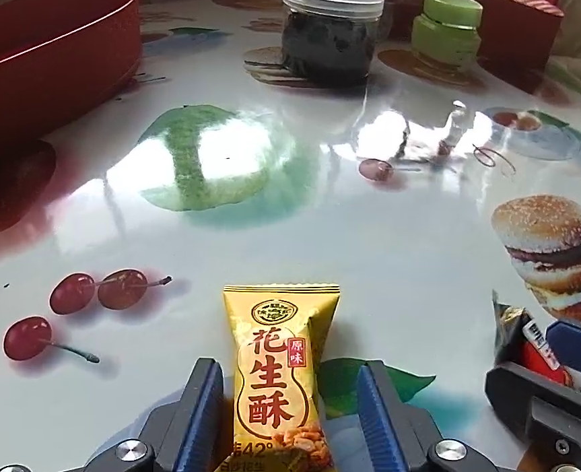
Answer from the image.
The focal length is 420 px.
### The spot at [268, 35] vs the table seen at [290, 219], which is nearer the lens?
The table seen at [290, 219].

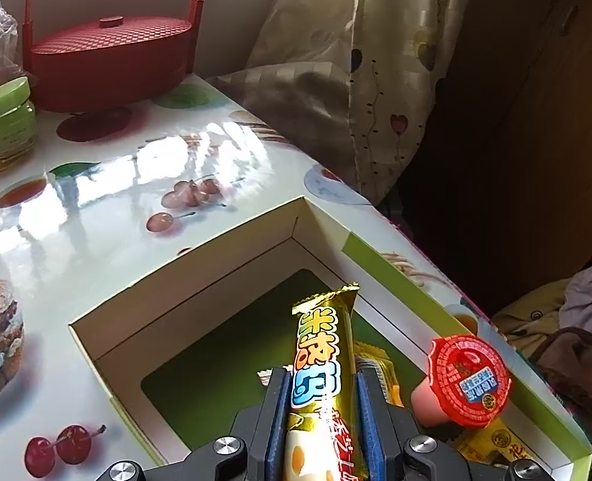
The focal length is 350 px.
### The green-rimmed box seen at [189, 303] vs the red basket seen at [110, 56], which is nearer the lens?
The green-rimmed box.

